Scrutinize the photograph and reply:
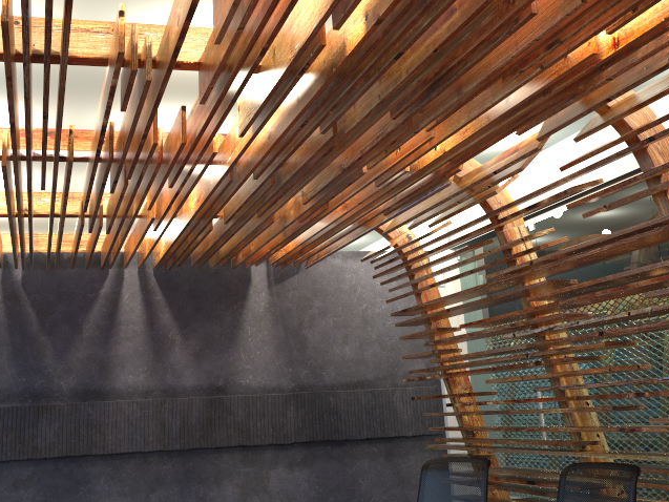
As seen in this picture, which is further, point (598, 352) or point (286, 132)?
point (598, 352)

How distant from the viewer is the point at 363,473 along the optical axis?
9.11m

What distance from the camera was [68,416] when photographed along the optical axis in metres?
8.37

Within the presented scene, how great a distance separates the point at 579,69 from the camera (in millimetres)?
4041

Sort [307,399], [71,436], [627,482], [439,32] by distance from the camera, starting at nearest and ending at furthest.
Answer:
[439,32] → [627,482] → [71,436] → [307,399]

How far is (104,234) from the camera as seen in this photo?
874 centimetres

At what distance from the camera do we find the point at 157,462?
855 centimetres

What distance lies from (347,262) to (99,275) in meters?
2.45

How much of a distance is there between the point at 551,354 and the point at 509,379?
590 mm

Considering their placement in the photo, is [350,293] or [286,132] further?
[350,293]

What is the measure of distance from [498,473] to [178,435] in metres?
3.09

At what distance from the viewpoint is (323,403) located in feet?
29.8

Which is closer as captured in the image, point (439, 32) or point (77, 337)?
point (439, 32)

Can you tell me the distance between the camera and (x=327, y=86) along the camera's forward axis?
4129mm

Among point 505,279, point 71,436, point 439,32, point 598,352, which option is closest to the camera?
point 439,32

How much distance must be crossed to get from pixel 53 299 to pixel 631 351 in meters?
4.98

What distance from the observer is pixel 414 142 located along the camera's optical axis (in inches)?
202

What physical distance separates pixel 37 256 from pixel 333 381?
305 centimetres

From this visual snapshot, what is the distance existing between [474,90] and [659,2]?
3.24 ft

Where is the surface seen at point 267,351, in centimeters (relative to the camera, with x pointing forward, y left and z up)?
(902, 65, -94)

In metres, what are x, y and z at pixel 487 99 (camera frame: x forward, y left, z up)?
(4.43, -0.74, 0.73)

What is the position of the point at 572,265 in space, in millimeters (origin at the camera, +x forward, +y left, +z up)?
(5522, -1392, -73)

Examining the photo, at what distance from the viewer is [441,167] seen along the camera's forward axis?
5.78 m
